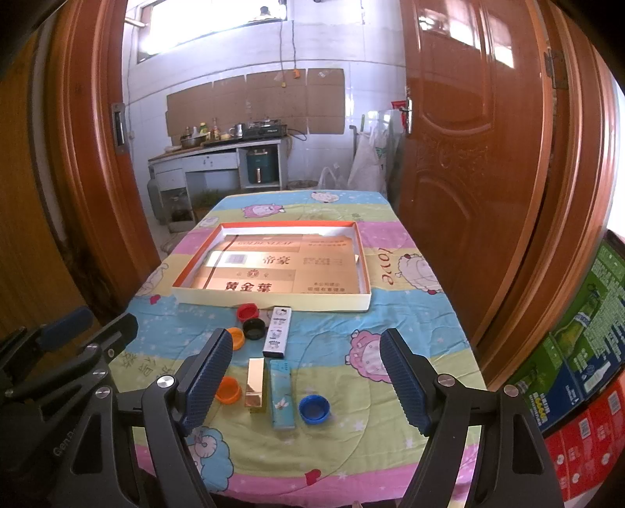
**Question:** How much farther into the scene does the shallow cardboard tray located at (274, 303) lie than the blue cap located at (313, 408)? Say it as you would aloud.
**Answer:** Five inches

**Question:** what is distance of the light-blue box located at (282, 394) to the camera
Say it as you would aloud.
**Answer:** Nine inches

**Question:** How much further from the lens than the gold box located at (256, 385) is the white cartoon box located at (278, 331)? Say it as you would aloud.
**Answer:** Three inches

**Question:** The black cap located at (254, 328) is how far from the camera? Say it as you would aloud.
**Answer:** Twelve inches

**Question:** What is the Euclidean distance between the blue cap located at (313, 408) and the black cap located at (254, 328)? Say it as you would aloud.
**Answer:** Five inches

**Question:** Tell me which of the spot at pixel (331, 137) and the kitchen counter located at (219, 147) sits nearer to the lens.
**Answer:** The kitchen counter located at (219, 147)

